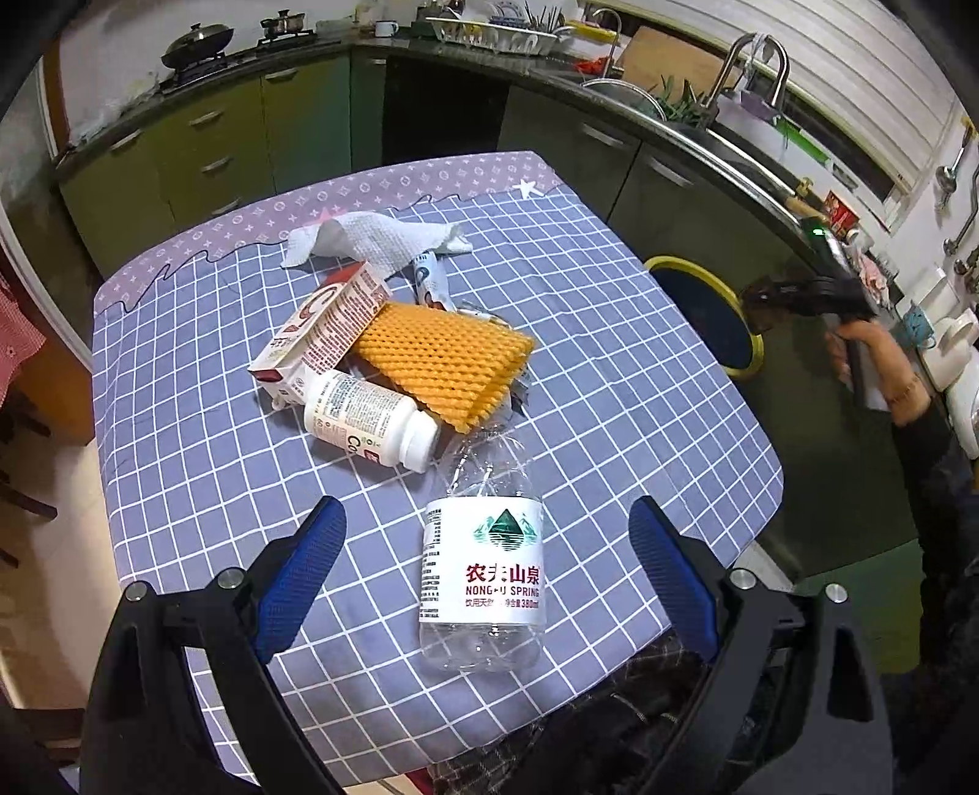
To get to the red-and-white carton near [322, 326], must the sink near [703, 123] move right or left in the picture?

Left

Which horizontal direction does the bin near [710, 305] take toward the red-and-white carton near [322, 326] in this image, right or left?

Left

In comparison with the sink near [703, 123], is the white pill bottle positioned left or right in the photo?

Left

